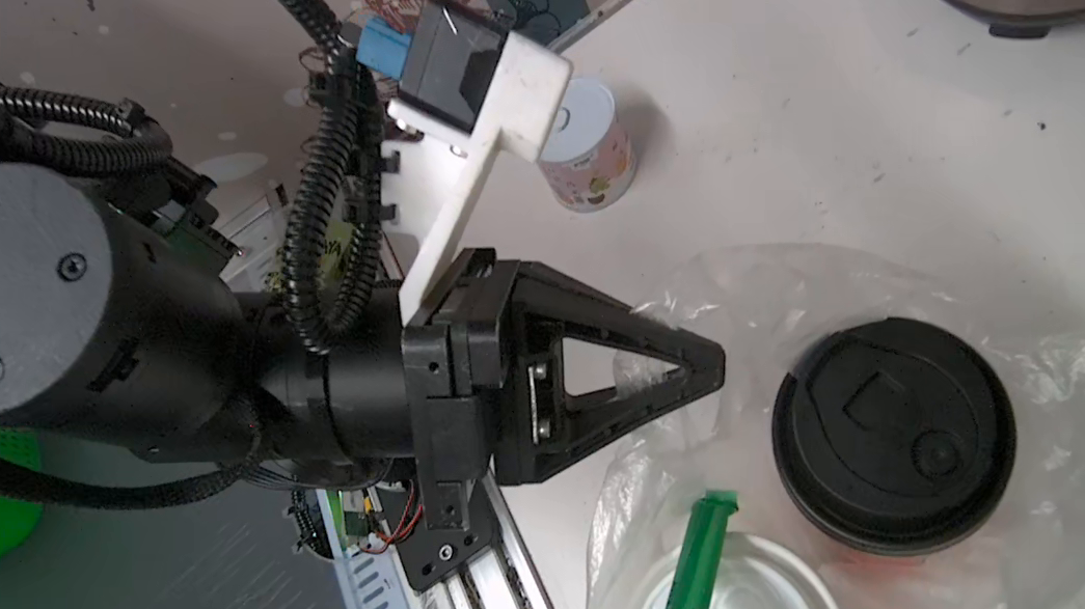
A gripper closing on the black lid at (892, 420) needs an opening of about 8.7 cm.
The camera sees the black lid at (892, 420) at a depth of 26.1 cm.
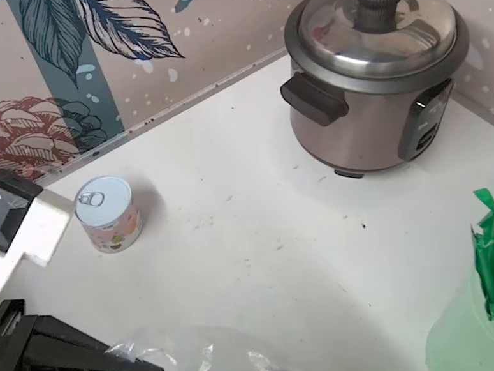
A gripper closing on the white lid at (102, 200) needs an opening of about 7.0 cm.
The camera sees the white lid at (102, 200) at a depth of 54.5 cm.
